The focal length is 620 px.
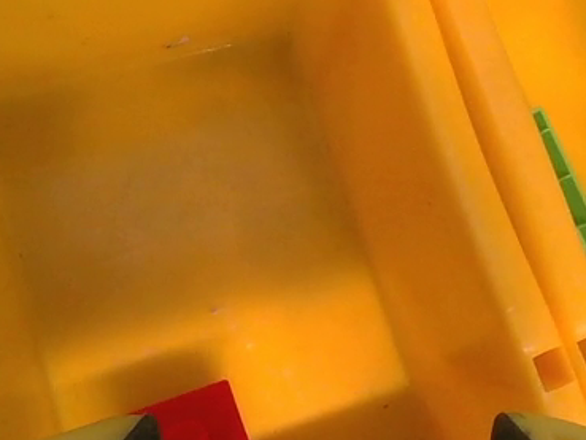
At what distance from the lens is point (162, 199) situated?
0.616ft

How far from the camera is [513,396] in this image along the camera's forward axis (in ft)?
0.410

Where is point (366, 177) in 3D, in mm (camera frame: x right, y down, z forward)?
(21, -12, 175)

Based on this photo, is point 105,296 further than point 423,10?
Yes

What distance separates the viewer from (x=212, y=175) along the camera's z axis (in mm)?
191

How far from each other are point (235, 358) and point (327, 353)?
0.090 feet

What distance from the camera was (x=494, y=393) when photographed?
0.133 metres

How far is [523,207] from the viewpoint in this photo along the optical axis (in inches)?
4.79

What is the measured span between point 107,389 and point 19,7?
4.07 inches

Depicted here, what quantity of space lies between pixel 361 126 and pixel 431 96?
1.62 inches

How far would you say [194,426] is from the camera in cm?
14.8

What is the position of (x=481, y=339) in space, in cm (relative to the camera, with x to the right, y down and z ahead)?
(4.1, 2.6, 13.2)

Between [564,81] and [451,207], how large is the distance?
0.377 feet

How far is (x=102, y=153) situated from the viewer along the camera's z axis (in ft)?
0.616

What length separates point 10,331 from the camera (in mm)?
159

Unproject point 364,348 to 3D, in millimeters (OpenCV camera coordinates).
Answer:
(22, 39, 188)

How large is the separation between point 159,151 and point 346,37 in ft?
0.227

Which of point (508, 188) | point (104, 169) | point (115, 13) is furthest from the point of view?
point (104, 169)

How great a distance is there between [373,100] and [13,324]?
109mm

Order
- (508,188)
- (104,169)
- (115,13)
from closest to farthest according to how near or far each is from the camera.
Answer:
(508,188), (115,13), (104,169)

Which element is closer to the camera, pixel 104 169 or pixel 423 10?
pixel 423 10

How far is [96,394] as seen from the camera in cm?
17.6
